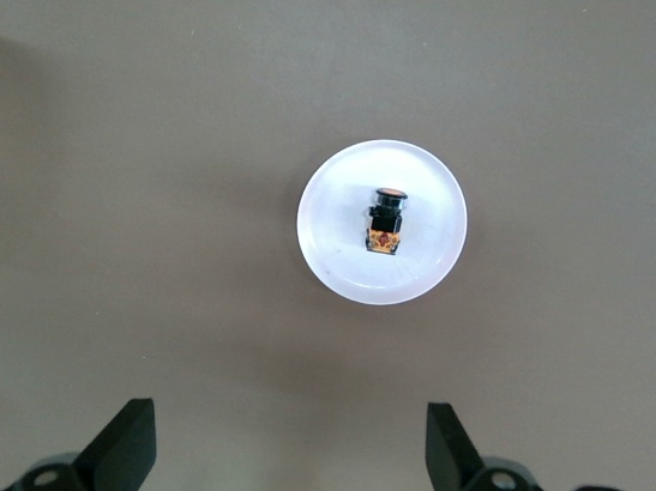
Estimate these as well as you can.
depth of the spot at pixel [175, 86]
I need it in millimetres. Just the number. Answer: 494
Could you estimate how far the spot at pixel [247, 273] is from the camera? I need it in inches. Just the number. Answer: 21.6
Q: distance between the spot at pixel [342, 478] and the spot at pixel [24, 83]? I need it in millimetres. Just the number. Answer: 614
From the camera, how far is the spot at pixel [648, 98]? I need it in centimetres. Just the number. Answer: 48.0
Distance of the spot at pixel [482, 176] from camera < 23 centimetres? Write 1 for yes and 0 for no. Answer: 0
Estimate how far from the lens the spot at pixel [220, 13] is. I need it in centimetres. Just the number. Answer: 47.3
